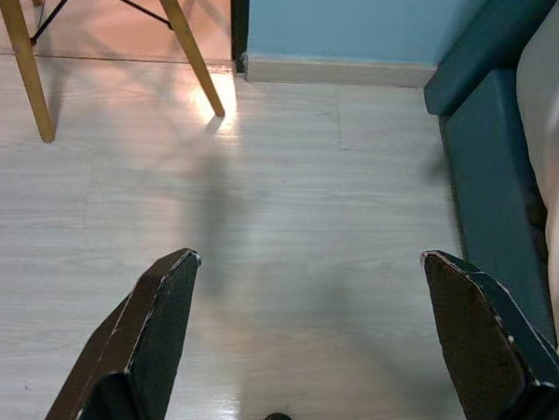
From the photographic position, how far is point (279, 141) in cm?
89.2

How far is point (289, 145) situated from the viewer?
35.04 inches

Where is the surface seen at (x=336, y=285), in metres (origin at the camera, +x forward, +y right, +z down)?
(0.785, 0.119, 0.156)

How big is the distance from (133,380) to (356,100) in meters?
0.962

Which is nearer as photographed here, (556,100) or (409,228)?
(556,100)

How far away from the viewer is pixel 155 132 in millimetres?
876

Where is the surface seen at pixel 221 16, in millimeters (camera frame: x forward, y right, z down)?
(1017, -157, -521)

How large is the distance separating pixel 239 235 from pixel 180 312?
717mm

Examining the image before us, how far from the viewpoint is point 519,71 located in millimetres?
665

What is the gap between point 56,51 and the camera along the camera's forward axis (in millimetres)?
931

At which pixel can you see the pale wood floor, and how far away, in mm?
[267,222], 822 mm

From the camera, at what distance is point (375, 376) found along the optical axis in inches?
28.71

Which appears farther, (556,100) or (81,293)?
(81,293)

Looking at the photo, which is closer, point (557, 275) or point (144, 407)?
point (144, 407)

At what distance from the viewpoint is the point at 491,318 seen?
0.075 m

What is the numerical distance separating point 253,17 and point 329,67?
0.222 m

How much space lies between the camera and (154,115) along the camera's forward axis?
89.1cm

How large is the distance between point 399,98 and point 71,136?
0.796 metres
